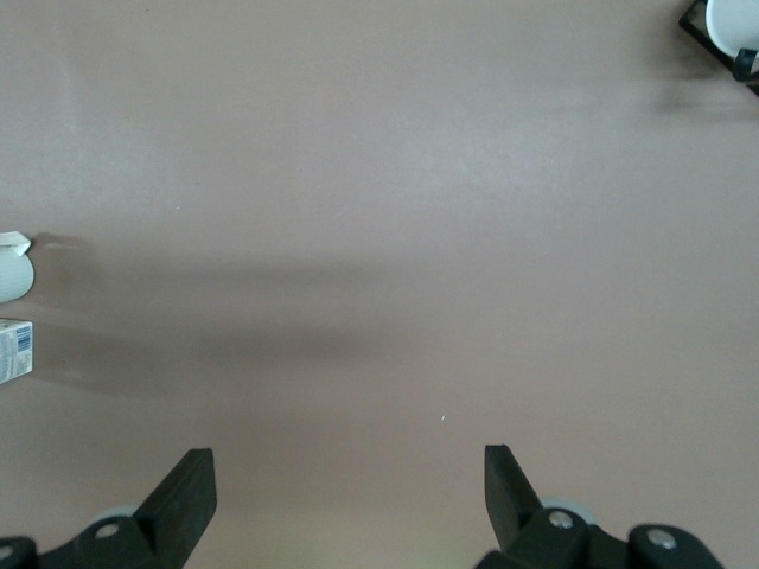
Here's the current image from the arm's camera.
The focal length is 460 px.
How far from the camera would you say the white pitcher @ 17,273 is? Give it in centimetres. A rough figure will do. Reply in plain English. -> Somewhere near 59 centimeters.
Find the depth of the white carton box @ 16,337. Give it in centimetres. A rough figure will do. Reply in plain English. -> Its depth is about 60 centimeters.
